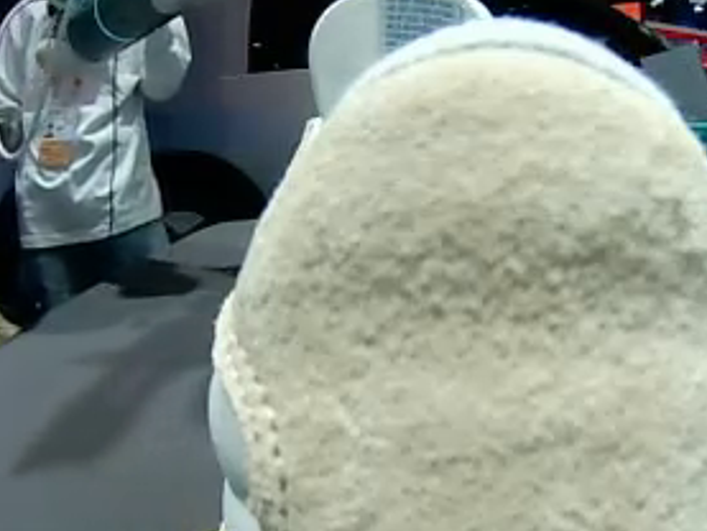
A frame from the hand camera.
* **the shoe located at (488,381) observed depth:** 5.0 centimeters
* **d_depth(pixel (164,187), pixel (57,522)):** 248.8 centimeters
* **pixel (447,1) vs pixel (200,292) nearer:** pixel (447,1)
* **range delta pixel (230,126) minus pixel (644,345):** 251.6 centimeters
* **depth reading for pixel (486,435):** 4.8 centimeters
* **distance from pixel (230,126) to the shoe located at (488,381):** 268.3 centimeters
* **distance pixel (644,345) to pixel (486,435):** 1.9 centimeters
